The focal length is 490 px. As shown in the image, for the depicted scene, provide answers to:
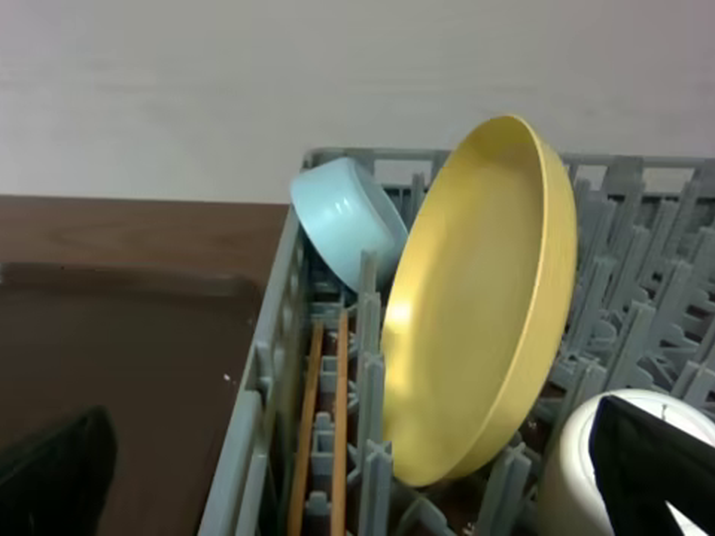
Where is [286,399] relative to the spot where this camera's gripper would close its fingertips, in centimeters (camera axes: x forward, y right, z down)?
(17.4, -3.6, 3.9)

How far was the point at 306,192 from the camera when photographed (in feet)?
1.19

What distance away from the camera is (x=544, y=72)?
0.55 meters

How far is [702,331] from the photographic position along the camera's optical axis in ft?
1.31

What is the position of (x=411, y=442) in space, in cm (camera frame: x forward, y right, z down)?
(26.5, 2.9, 9.5)

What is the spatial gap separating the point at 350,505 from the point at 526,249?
0.16 meters

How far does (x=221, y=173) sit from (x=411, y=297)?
1.170ft

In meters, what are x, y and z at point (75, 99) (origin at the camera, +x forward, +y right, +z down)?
(0.545, -0.328, -0.196)

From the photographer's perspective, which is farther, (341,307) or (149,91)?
(149,91)

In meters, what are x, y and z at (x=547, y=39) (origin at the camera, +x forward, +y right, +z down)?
(0.529, 0.207, -0.250)

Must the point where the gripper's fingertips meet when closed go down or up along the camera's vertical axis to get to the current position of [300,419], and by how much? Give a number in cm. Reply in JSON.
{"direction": "down", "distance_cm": 6.2}

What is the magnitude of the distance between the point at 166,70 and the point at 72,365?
13.61 inches

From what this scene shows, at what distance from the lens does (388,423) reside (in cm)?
28.7

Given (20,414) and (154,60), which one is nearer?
(20,414)

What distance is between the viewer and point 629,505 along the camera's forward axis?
0.08m

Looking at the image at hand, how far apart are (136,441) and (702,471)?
30.0 cm

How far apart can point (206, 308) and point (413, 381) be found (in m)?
0.20

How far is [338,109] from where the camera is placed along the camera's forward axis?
555mm

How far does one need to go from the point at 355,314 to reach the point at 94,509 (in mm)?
315

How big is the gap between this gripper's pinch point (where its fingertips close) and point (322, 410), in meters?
0.23

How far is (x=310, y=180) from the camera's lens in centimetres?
37.2

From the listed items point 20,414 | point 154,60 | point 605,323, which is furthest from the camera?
point 154,60

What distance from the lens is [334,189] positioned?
0.36 metres

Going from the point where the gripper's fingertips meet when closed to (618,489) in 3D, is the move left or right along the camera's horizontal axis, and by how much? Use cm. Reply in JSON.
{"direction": "right", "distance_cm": 4.7}

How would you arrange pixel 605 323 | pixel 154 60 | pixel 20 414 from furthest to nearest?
pixel 154 60
pixel 605 323
pixel 20 414

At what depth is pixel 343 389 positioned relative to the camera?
0.32 m

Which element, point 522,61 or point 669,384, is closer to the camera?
point 669,384
